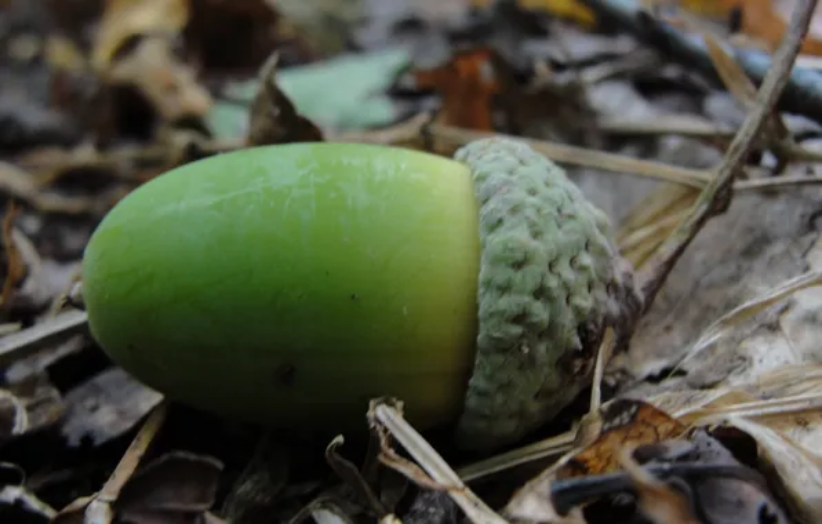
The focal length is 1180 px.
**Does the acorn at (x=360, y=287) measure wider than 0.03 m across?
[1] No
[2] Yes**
1

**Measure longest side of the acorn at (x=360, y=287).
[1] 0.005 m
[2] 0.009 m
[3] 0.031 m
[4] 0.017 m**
3

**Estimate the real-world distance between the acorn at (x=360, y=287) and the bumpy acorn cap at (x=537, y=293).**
0.010 m

